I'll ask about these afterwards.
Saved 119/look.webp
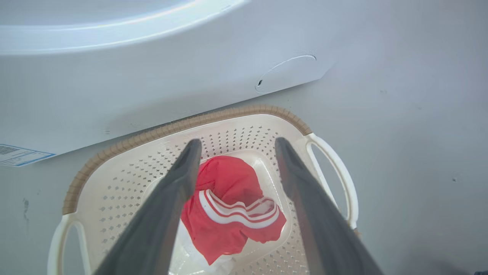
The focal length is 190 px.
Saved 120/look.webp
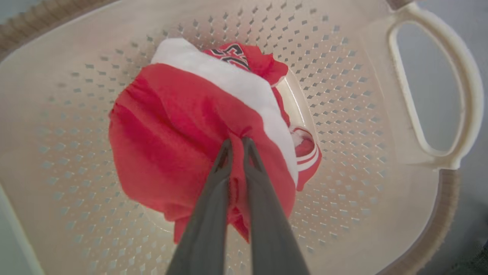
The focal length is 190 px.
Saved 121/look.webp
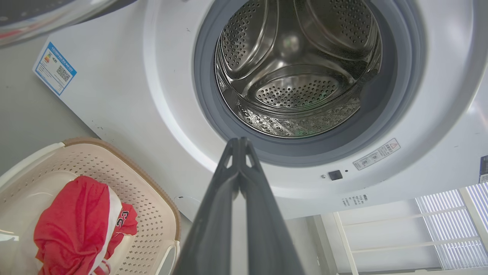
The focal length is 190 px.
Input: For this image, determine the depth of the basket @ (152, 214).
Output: 43.8 cm
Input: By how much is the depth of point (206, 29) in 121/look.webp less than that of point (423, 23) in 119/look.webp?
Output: 24.1 cm
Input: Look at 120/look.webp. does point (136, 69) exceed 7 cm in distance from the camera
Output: yes
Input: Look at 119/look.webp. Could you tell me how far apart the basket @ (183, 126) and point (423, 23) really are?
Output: 74.2 cm
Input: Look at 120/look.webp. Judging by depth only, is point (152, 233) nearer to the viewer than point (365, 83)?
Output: no
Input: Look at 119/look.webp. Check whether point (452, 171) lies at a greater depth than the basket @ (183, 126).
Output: yes
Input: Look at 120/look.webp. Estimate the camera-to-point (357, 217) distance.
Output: 17.7 cm
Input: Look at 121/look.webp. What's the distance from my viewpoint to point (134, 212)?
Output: 42.9 cm
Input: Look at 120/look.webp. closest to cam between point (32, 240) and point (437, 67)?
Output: point (32, 240)
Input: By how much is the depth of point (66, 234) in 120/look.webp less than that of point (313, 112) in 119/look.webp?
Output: 28.5 cm
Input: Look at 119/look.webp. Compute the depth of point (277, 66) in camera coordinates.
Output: 29.4 cm
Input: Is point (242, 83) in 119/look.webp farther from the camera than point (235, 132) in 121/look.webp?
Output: no
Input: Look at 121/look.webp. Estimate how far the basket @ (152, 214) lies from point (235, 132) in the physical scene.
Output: 27.6 cm
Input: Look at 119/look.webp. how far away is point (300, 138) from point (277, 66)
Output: 11.8 cm
